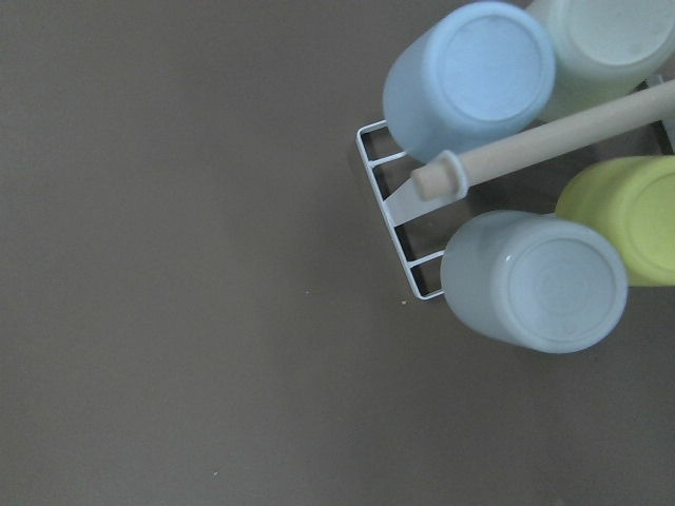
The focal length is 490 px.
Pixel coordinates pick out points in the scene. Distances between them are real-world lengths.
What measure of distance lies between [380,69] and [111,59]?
7.71 inches

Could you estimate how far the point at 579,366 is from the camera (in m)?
0.365

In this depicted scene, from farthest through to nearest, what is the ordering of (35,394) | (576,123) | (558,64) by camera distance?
(35,394), (558,64), (576,123)

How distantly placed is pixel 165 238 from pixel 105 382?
11.1 centimetres

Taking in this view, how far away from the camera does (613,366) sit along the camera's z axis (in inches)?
14.40

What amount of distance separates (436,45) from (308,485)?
0.301 meters

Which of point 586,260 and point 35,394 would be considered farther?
point 35,394

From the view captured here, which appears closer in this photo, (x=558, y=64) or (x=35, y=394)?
(x=558, y=64)

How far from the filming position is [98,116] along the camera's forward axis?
35.3cm

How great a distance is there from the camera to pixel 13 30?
13.86 inches

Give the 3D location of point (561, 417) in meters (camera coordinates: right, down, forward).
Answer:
(0.166, 0.120, 0.363)

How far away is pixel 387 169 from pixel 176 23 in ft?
0.613

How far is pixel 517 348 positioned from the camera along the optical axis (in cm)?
36.3

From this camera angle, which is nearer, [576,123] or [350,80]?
[576,123]

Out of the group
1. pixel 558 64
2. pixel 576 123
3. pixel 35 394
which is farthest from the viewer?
pixel 35 394

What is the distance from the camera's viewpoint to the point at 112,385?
13.79 inches

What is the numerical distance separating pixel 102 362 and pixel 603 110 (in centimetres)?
34.2

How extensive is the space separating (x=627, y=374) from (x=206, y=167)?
348 millimetres

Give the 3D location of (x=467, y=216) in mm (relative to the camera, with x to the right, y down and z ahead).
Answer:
(96, -29, 364)

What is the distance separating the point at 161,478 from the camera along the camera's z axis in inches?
13.77

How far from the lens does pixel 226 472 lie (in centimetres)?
35.2

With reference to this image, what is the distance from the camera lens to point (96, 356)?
0.350m

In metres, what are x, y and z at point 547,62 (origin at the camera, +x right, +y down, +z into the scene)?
(0.088, -0.081, 0.205)
